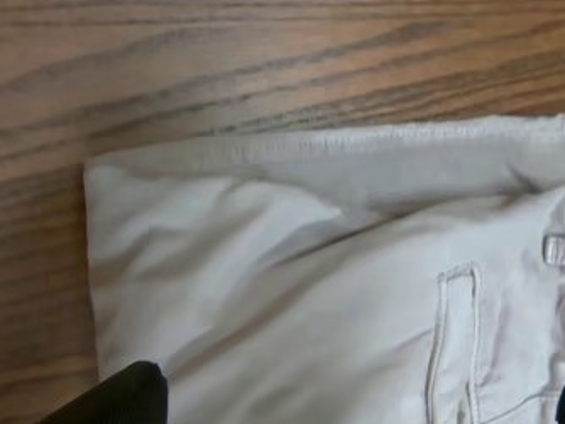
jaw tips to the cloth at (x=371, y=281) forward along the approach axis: 4.5 inches.
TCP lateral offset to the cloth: Right by 0.1 inches.
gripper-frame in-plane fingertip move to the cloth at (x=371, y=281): Right by 0.1 inches, down by 2.2 inches.
